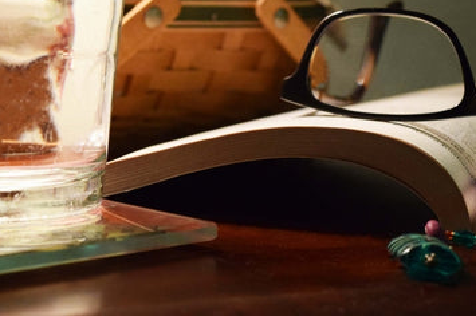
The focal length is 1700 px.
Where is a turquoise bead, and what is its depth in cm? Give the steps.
Position in the image: (425, 259)
Edges: (389, 243), (460, 273)
Apparent size = √((460 − 389)² + (273 − 243)²) = 77 px
Actual size ≈ 1.9 cm
Distance from the camera = focal length × actual size ÷ apparent size = 1700 × 1.9 ÷ 77 = 41.9 cm
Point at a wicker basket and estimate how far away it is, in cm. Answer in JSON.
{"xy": [209, 44], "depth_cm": 63.2}
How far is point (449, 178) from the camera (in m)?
0.466
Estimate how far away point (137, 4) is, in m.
0.623
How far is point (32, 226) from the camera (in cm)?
43.6
